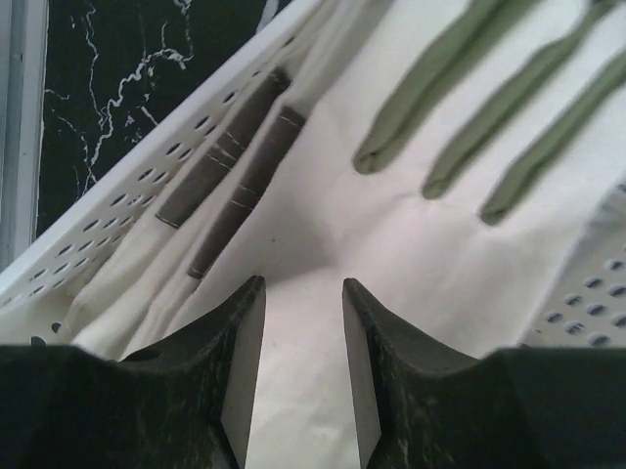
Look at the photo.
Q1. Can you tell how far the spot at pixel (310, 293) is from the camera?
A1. Around 16.6 centimetres.

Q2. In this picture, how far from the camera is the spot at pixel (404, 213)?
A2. 16.8 centimetres from the camera.

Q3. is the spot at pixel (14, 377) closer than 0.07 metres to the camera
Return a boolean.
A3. True

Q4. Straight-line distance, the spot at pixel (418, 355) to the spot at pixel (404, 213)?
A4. About 10.2 centimetres apart.

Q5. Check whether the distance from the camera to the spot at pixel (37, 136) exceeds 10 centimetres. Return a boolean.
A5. True

